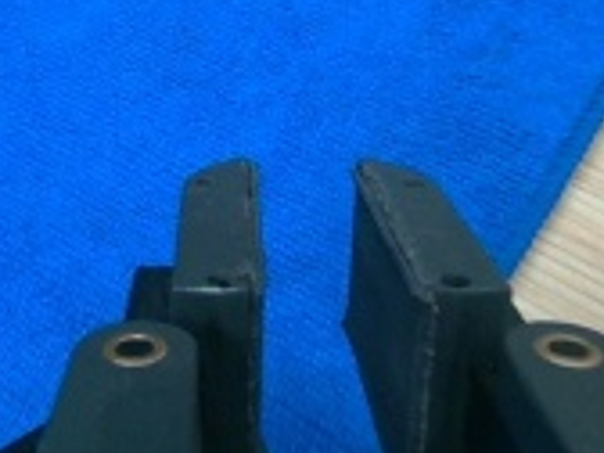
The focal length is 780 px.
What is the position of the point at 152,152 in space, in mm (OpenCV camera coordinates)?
(-34, -17, 177)

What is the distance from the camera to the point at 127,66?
0.189 metres

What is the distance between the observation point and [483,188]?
0.553ft

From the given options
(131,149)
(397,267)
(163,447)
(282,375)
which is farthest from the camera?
(131,149)

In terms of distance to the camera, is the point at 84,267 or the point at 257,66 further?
the point at 257,66

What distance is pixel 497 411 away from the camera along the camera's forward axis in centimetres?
7.4

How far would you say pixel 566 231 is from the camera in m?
0.165

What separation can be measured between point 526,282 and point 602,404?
0.096 meters

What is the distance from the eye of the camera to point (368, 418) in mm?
145

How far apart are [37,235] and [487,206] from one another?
0.096 meters

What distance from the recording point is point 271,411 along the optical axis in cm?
14.7

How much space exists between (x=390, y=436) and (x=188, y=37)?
0.132 meters

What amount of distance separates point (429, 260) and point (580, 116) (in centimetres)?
10.9

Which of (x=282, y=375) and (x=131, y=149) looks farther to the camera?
(x=131, y=149)

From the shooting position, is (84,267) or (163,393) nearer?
(163,393)

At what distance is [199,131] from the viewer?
179mm

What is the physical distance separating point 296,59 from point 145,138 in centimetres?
4.1

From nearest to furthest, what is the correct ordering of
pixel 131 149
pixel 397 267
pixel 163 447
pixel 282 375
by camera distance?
pixel 163 447
pixel 397 267
pixel 282 375
pixel 131 149

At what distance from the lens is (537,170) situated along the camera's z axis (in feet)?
0.557

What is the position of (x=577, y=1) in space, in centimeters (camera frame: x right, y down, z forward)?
(6.6, -5.5, 19.2)

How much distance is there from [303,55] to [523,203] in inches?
2.45

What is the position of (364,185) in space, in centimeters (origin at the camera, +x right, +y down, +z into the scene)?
(0.8, -0.5, 10.3)

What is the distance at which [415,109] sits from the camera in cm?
17.9
